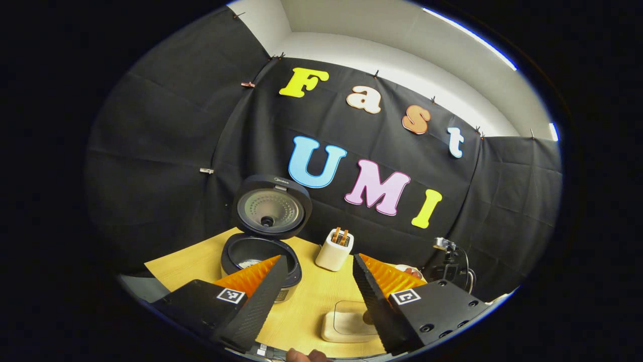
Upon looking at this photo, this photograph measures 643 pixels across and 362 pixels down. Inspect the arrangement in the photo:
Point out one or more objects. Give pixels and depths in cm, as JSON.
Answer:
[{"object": "open rice cooker", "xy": [261, 256], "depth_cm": 47.5}, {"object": "desk", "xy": [311, 306], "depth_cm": 39.0}]

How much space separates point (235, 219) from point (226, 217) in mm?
684

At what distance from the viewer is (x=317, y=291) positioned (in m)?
0.490

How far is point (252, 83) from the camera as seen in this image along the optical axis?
0.952 m

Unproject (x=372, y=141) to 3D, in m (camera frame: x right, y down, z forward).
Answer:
(0.296, -0.311, 0.964)

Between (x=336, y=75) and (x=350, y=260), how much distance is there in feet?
4.738

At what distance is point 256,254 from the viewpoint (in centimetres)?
46.6

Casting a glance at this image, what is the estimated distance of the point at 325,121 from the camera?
0.975 metres

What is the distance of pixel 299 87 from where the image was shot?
0.975 meters

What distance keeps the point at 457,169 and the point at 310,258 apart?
1.222 meters

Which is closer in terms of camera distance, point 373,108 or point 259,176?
point 259,176

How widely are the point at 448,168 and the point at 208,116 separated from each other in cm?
167.6

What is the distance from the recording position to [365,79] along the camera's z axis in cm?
94.9

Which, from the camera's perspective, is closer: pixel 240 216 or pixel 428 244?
pixel 240 216

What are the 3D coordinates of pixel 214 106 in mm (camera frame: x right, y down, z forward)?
(-712, -561, 738)

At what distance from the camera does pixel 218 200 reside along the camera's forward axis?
93.7 cm

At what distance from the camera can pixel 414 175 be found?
94.9 centimetres

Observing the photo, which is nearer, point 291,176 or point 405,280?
point 405,280
